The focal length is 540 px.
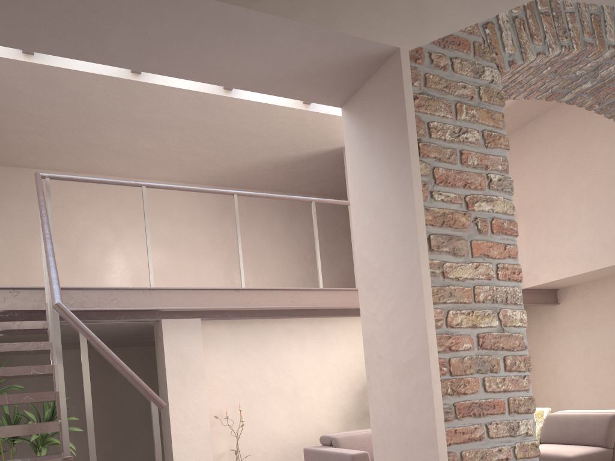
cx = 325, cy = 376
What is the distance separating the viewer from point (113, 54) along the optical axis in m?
1.64

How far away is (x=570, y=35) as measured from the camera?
2135mm

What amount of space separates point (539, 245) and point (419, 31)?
220 inches

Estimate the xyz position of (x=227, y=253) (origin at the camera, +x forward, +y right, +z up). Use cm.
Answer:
(794, -144, 179)

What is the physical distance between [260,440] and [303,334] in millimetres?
1342

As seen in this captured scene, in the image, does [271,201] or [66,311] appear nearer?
[66,311]

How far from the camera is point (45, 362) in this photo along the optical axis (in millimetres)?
7293

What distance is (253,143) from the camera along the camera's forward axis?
22.0 ft

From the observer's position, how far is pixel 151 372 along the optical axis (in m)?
7.91

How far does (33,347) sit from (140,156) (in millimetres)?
3954

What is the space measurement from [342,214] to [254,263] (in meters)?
1.81

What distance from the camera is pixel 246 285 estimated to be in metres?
8.05

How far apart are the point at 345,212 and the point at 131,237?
11.3 ft

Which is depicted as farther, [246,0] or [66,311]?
[66,311]

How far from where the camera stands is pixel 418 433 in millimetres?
1783

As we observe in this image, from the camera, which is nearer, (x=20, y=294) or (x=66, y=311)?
(x=66, y=311)

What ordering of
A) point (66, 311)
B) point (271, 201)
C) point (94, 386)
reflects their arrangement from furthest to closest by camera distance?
1. point (271, 201)
2. point (94, 386)
3. point (66, 311)

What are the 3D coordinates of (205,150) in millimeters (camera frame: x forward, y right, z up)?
(6757, -1492, 2801)

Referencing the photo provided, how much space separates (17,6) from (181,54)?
0.44 meters

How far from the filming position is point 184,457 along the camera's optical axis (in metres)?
5.50

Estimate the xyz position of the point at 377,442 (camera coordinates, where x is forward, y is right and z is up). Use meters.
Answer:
(2.01, 0.19, -0.25)

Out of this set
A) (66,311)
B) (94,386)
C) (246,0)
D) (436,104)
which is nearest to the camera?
(246,0)

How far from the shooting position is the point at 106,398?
761 cm
